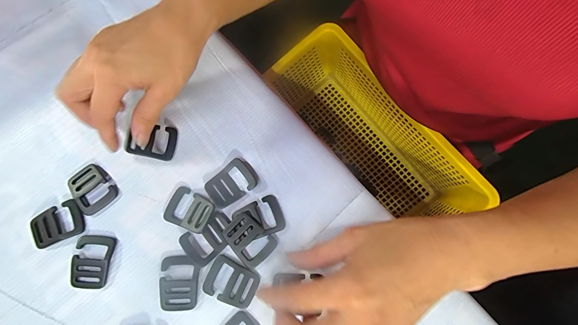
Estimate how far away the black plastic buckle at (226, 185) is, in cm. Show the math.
Endpoints: (211, 198), (251, 166)
True size: about 4.8 cm
Apparent size = sqrt((251 - 211)^2 + (198 - 166)^2) = 51 px
Focal length: about 280 px
Distance = focal length * true size / apparent size = 280 * 4.8 / 51 = 26.4 cm
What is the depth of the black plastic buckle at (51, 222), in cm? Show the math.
Endpoints: (32, 234), (83, 213)
True size: about 4.9 cm
Apparent size = sqrt((83 - 32)^2 + (234 - 213)^2) = 55 px
Distance = focal length * true size / apparent size = 280 * 4.9 / 55 = 24.9 cm
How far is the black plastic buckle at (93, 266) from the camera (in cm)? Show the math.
Endpoints: (93, 235), (93, 289)
True size: about 4.6 cm
Apparent size = 289 - 235 = 54 px
Distance = focal length * true size / apparent size = 280 * 4.6 / 54 = 23.9 cm
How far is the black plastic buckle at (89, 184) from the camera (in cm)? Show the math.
Endpoints: (80, 170), (105, 206)
True size: about 4.1 cm
Apparent size = sqrt((105 - 80)^2 + (206 - 170)^2) = 44 px
Distance = focal length * true size / apparent size = 280 * 4.1 / 44 = 26.1 cm
